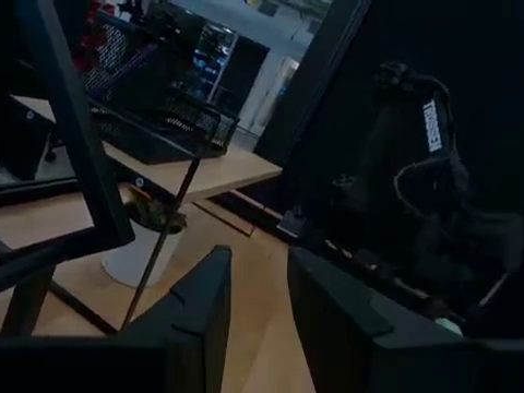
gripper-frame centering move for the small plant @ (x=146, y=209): Left by 9.1 cm, down by 7.7 cm
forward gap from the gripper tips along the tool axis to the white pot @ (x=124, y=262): 24.4 cm
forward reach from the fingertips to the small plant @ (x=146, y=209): 24.0 cm
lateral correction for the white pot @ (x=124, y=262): Left
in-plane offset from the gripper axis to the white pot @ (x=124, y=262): Left by 12.1 cm, down by 14.1 cm
